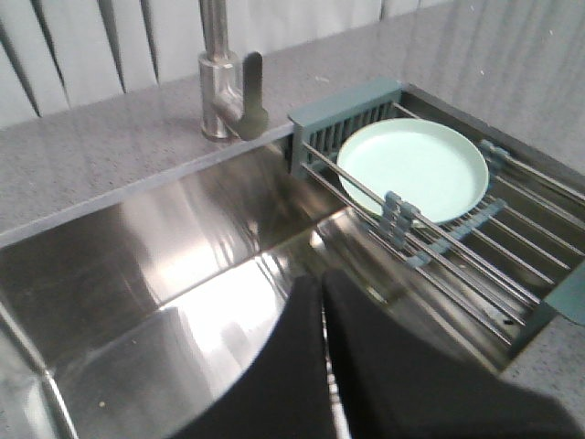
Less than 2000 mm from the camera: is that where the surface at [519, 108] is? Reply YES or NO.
YES
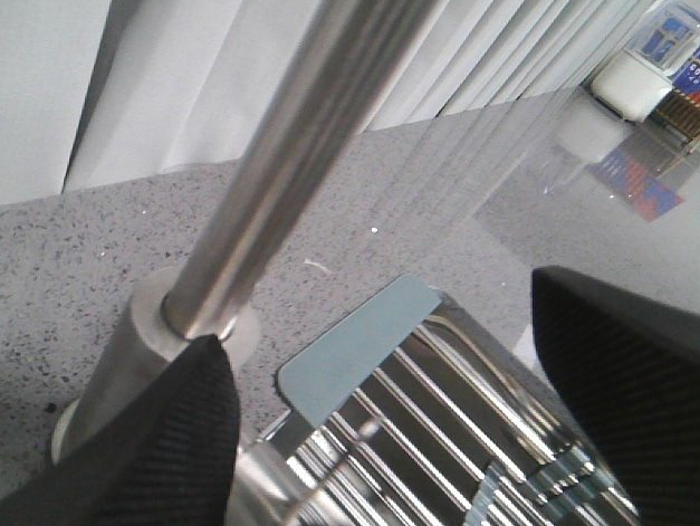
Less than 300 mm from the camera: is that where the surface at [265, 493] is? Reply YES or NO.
YES
